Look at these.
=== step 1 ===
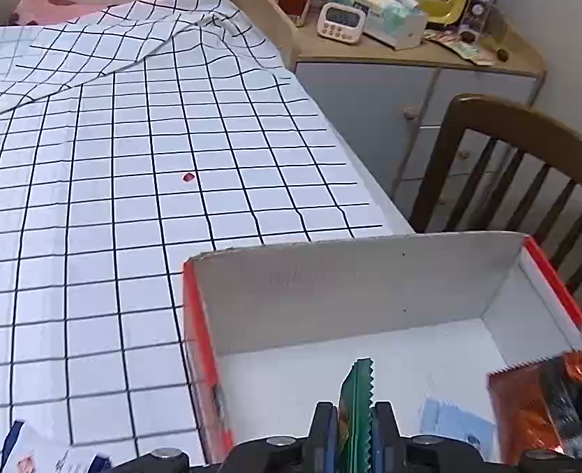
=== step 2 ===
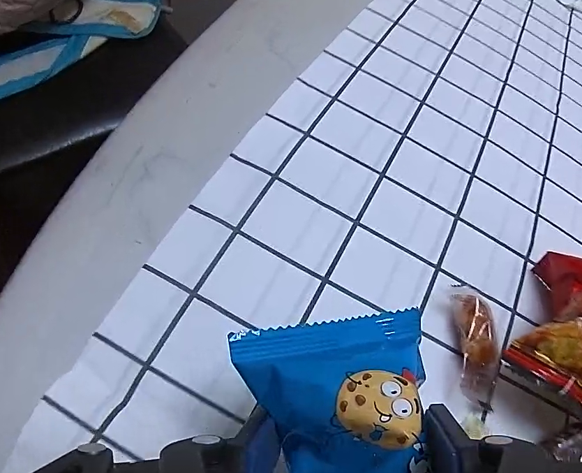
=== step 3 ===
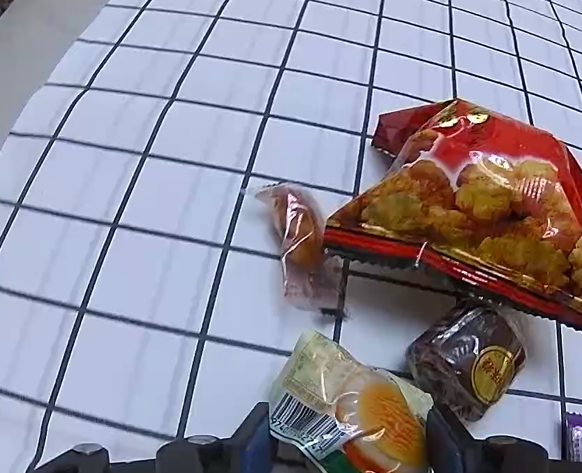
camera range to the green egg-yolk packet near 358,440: 12.5 centimeters
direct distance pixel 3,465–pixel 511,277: 18.5 centimeters
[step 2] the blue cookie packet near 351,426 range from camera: 12.3 centimeters
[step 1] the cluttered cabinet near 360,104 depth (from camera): 90.4 centimeters
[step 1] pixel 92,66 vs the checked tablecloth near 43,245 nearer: the checked tablecloth near 43,245
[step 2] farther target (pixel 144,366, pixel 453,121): pixel 453,121
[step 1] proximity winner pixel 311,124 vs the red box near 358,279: the red box near 358,279
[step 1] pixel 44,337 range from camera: 38.7 centimeters
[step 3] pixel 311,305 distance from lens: 19.3 centimeters
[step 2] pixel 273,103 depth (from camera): 29.6 centimeters
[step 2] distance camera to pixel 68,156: 64.8 centimeters
